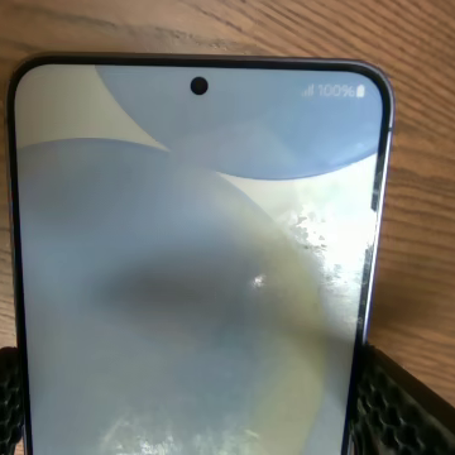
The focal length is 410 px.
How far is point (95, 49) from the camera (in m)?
0.18
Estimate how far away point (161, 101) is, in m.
0.08
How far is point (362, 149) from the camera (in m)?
0.08
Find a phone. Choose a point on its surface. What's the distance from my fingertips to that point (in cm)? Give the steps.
Where the fingertips would meet: pixel (172, 373), depth ≈ 9.5 cm
Phone: pixel (199, 162), depth ≈ 8.1 cm
Forward = object depth - fingertip depth = 8.1 - 9.5 = -1.4 cm
Right of the fingertips ≈ 0.5 cm
Down from the fingertips ≈ -4.7 cm
Straight-line distance = sqrt(forward^2 + right^2 + down^2) = sqrt((-1.4)^2 + 0.5^2 + (-4.7)^2) = 4.9 cm
